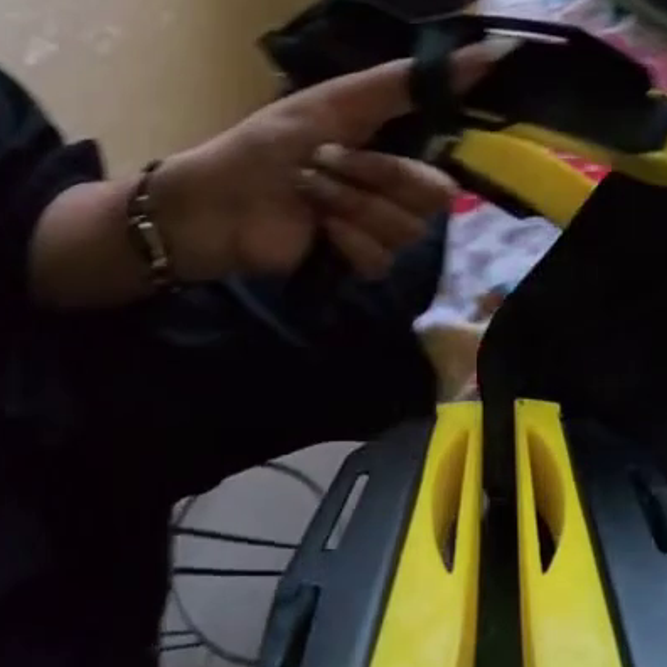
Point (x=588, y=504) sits 7.3 cm from the camera.
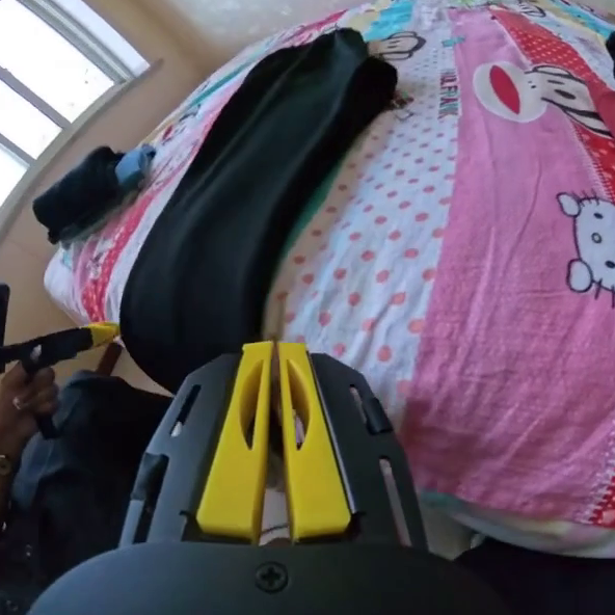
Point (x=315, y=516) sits 5.5 cm from the camera.
